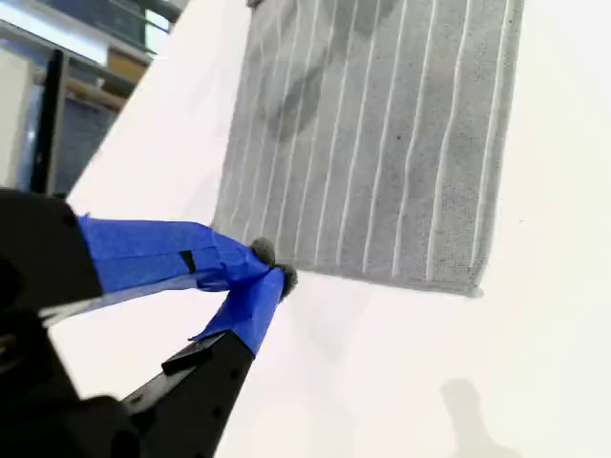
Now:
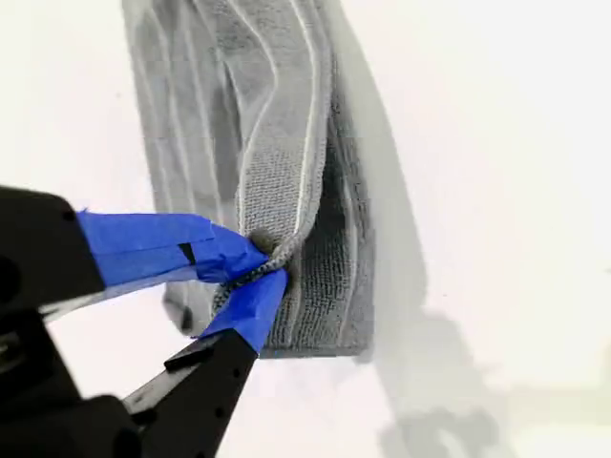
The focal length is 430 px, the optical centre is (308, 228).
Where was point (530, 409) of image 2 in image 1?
[598, 350]
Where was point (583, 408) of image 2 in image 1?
out of view
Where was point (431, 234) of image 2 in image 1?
[538, 180]
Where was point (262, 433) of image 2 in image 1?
[331, 346]
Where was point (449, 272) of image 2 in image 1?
[548, 215]
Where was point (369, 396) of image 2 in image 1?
[441, 323]
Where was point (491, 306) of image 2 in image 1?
[582, 250]
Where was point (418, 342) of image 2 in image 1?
[501, 277]
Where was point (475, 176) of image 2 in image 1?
[595, 131]
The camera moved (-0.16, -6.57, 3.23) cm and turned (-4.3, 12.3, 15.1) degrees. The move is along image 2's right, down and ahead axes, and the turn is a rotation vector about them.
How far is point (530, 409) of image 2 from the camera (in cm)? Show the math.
Match in image 1: (598, 350)
Lens distortion: small
With the camera's turn undone = (598, 350) rotated by (4.3, -12.3, -15.1) degrees = (492, 246)
Disparity in y = 246 − 409 = -163 px
Pixels from centre = 246 − 228 = 18 px
Depth = (focal length × move down − pixels from centre × move ahead) ÷ disparity = (430 × (-6.57) − 18 × 3.23) ÷ (-163) = (-2825.1 − 58.14) ÷ (-163) = -2883.24 ÷ (-163) = 17.7 cm
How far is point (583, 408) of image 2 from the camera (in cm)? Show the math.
Match in image 1: out of view, so can't triangulate
Depth ≈ 16.7 cm
